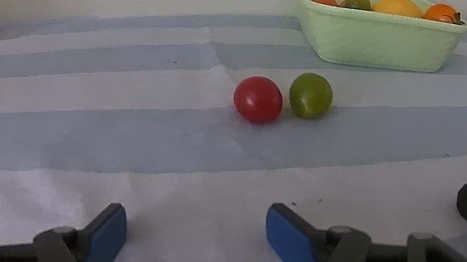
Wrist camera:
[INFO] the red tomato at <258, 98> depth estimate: 9 in
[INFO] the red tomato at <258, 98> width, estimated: 1 in
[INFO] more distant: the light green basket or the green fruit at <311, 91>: the light green basket
